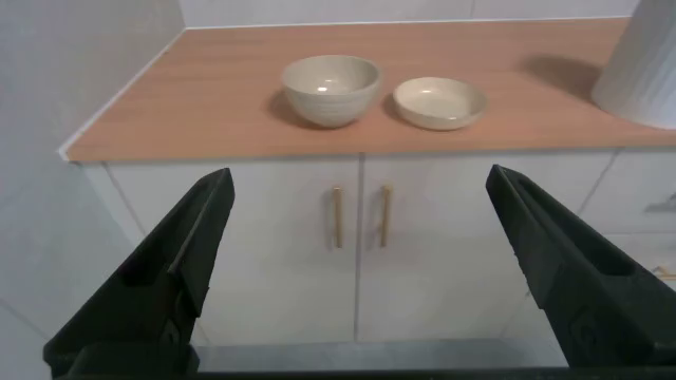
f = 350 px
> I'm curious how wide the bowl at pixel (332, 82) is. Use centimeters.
My estimate is 12.1 cm.
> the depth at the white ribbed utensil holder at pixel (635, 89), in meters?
That's 0.496 m.
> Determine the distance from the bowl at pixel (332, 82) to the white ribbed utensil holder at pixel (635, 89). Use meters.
0.449 m or so.
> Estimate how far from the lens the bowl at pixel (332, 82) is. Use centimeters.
About 55.2 cm.
